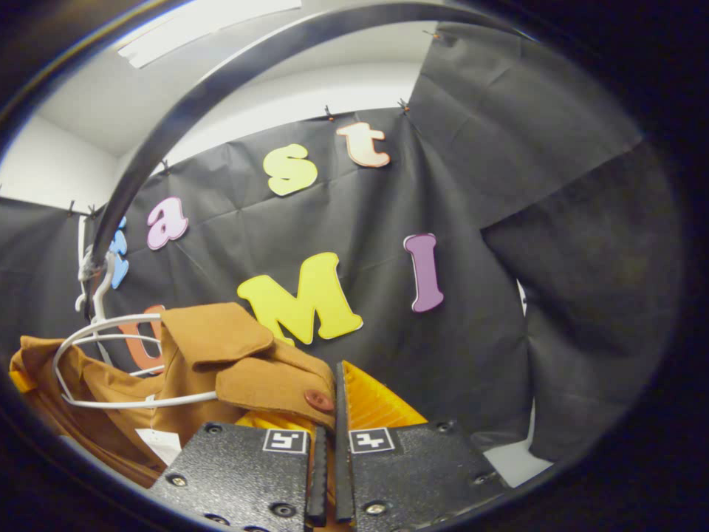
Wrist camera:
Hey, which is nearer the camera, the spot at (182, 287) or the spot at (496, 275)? the spot at (182, 287)
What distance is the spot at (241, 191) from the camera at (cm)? 80.0 centimetres
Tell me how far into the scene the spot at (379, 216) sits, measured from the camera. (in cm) 85.9 centimetres
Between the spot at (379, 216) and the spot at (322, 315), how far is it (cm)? 44.8 centimetres
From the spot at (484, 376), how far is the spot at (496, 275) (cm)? 48.4 centimetres
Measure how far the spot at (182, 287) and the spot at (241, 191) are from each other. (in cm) 46.3 centimetres
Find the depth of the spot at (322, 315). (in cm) 75.4 centimetres
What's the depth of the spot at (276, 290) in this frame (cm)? 73.6 centimetres
